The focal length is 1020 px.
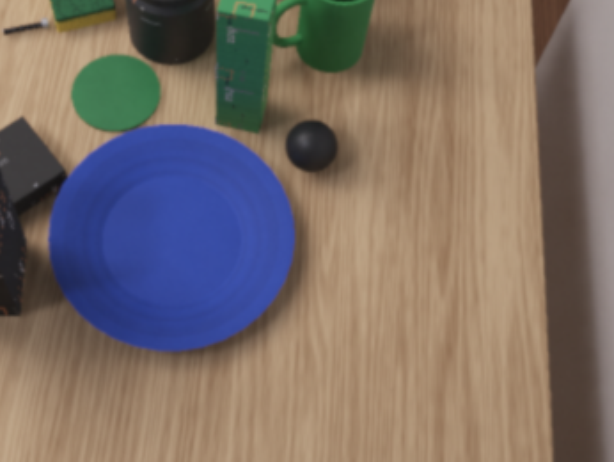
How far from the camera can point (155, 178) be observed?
931mm

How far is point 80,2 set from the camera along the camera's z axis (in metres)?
0.98

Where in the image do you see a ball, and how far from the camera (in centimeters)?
(311, 146), 91.2 centimeters

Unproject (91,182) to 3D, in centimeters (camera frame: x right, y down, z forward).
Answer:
(-19.5, -4.3, 91.2)

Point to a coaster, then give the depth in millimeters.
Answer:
(116,93), 964 millimeters

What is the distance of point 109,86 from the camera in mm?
967

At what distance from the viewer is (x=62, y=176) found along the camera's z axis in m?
0.91

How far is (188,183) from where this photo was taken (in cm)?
93.2

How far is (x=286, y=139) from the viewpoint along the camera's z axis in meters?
0.93

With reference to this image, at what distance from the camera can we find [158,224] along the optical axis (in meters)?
0.91

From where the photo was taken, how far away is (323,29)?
93.6cm

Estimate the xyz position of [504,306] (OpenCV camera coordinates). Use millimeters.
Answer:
(169, 63, 916)
